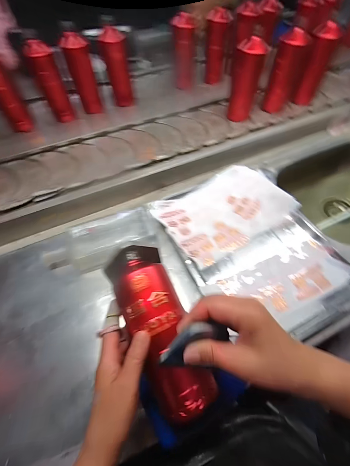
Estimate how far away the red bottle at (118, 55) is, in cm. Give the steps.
Edges: (108, 19), (121, 107)
Physical span ≈ 26.7 cm
Apparent span = √((121 − 108)² + (107 − 19)²) = 89 px
Focal length ≈ 220 px
Depth = focal length × physical span / apparent span = 220 × 26.7 / 89 = 66.0 cm
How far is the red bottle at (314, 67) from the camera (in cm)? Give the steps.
Edges: (333, 20), (298, 104)
Physical span ≈ 25.9 cm
Apparent span = √((333 − 298)² + (104 − 20)²) = 91 px
Depth = focal length × physical span / apparent span = 220 × 25.9 / 91 = 62.6 cm
